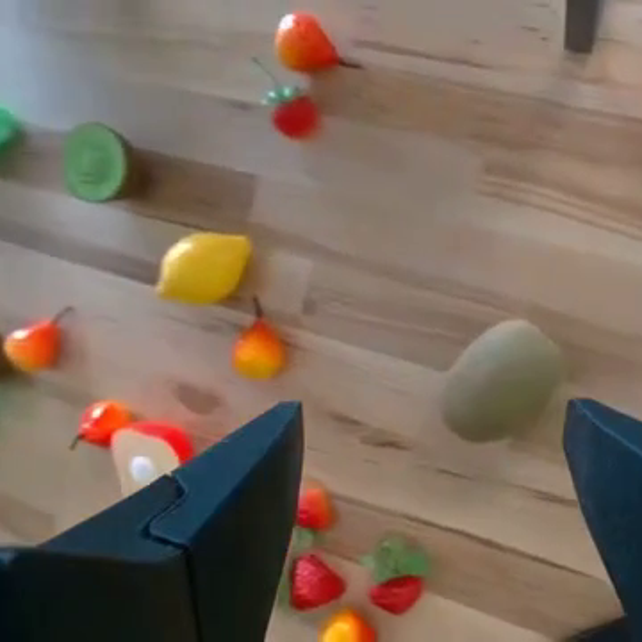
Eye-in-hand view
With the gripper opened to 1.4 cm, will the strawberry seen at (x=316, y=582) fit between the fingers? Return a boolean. false
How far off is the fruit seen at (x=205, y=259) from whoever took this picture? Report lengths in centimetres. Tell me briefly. 34.3 cm from the camera.
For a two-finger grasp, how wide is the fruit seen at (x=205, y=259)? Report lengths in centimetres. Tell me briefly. Just about 4.6 cm.
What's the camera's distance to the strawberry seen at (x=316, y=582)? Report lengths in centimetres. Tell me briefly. Estimated at 34.3 cm.
